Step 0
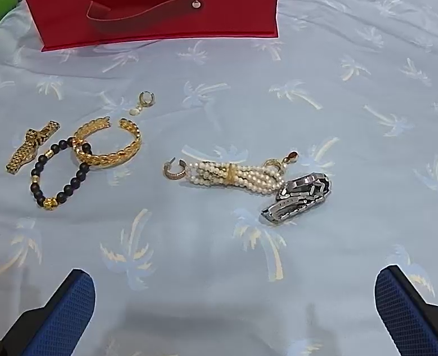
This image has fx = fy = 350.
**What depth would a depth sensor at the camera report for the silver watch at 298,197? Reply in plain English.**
Its depth is about 0.238 m.

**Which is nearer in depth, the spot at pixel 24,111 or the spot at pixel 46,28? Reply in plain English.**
It looks like the spot at pixel 24,111 is nearer.

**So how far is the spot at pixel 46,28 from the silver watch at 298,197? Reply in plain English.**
approx 0.397 m

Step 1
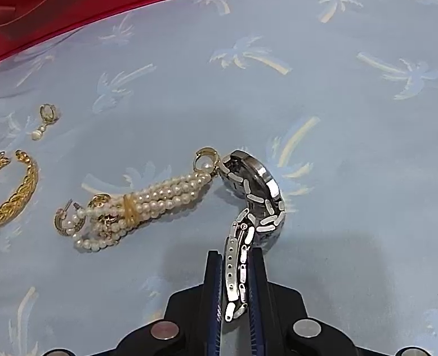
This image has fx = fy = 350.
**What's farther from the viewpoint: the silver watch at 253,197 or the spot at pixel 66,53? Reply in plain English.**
The spot at pixel 66,53 is deeper.

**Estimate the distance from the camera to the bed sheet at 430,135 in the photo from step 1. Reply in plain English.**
Looks like 0.152 m.

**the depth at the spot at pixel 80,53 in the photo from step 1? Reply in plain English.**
Roughly 0.273 m.

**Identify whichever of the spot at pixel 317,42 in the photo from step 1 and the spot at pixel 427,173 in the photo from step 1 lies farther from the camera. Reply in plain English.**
Probably the spot at pixel 317,42 in the photo from step 1.

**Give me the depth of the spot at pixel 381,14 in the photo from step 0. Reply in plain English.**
I'd say 0.455 m.

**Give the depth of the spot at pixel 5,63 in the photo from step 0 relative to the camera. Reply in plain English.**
Roughly 0.400 m from the viewpoint.

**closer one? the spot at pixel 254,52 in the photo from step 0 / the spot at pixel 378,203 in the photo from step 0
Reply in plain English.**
The spot at pixel 378,203 in the photo from step 0 sits closer.

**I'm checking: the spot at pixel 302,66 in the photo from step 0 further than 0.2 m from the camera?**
Yes

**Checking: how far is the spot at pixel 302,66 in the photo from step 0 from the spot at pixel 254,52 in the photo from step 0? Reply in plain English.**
Around 0.059 m.

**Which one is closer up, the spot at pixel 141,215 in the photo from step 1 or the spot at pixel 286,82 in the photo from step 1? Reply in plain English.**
the spot at pixel 141,215 in the photo from step 1

